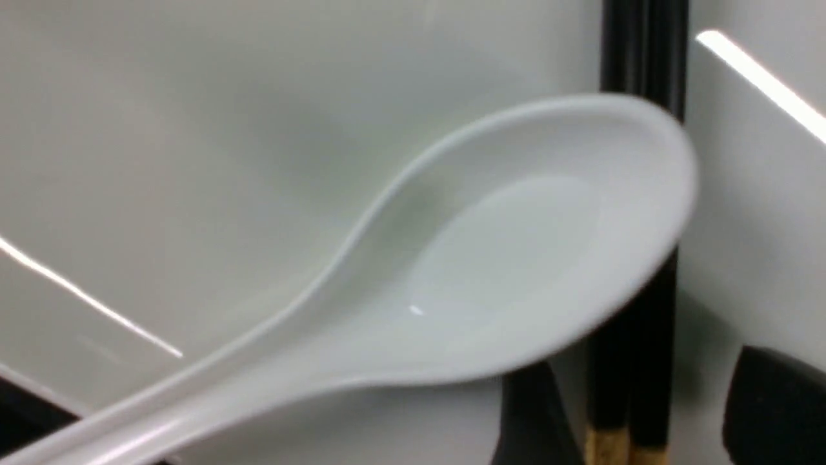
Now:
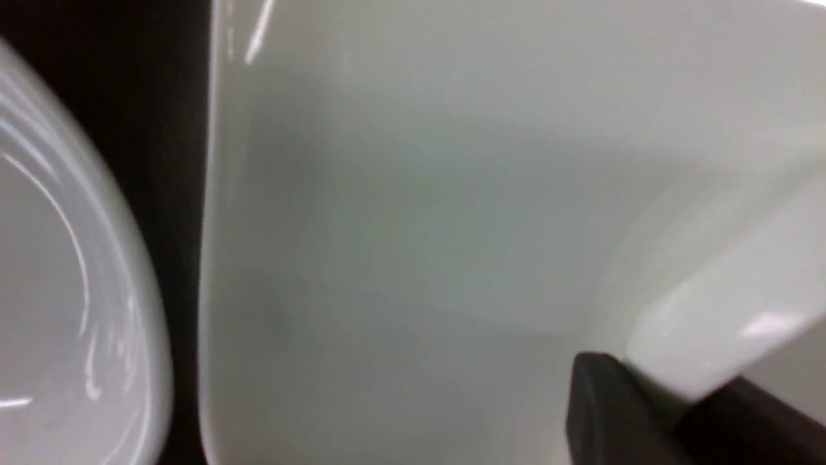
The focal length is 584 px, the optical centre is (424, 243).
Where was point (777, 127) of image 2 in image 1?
[532, 28]
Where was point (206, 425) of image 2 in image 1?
out of view
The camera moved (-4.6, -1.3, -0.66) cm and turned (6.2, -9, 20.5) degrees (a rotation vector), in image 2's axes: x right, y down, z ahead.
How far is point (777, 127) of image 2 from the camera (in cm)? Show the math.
Same point in image 1: (532, 28)
Lens distortion: small
Corrected for the turn = (532, 28) rotated by (-6.2, 9, -20.5) degrees = (550, 51)
Disparity in x = 550 - 777 = -227 px
Pixels from centre = 550 - 424 = 126 px
Depth = (focal length * move right - pixels from centre * move ahead) / disparity = (584 * (-4.6) - 126 * (-0.66)) / (-227) = (-2686.4 - (-83.16)) / (-227) = -2603.24 / (-227) = 11.5 cm
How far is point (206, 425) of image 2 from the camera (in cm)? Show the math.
Same point in image 1: out of view, so can't triangulate
Depth: about 14.4 cm
